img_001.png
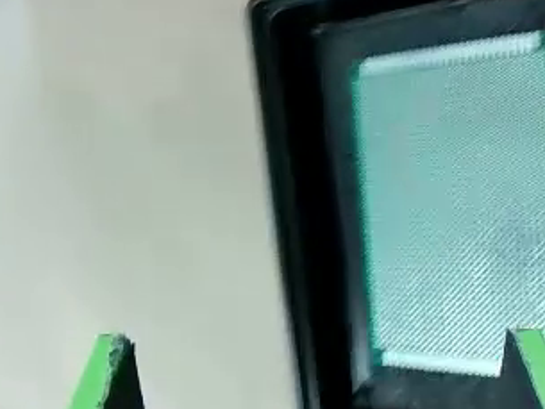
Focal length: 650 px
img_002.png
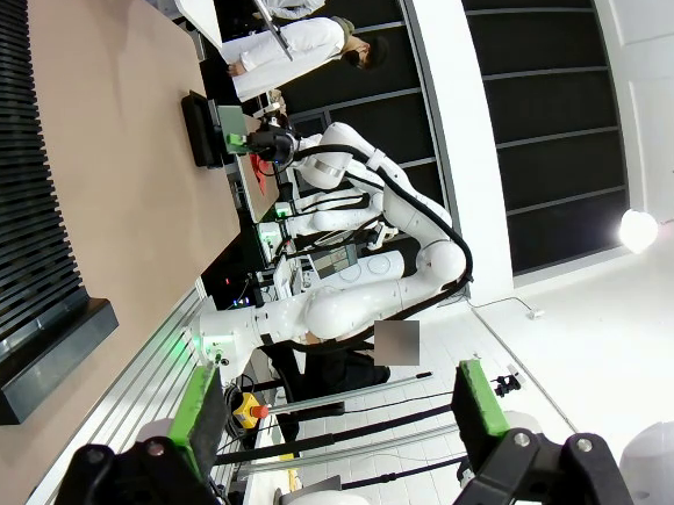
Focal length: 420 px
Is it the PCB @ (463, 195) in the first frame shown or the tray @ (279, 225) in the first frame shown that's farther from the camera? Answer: tray
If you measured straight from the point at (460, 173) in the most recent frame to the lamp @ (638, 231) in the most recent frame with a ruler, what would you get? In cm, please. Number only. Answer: 227.6
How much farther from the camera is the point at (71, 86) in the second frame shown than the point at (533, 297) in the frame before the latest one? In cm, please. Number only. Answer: 21.4
